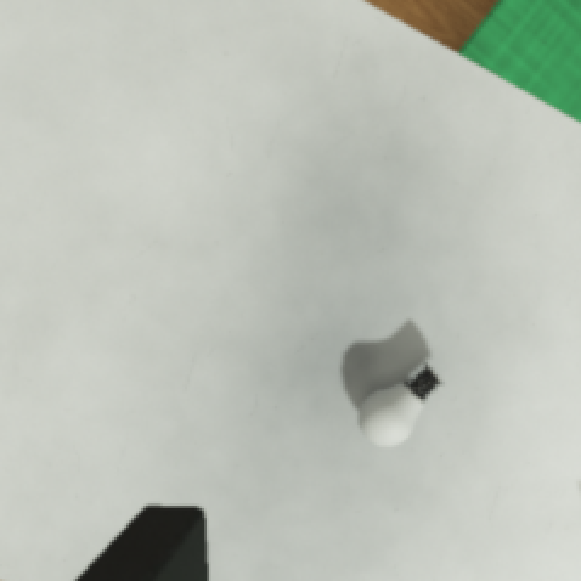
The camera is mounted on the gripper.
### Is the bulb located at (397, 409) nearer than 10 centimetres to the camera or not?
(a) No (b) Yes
a

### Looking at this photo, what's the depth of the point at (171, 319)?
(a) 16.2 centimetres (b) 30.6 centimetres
b

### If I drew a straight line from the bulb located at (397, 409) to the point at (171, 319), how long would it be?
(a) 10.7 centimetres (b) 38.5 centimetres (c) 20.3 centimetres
a

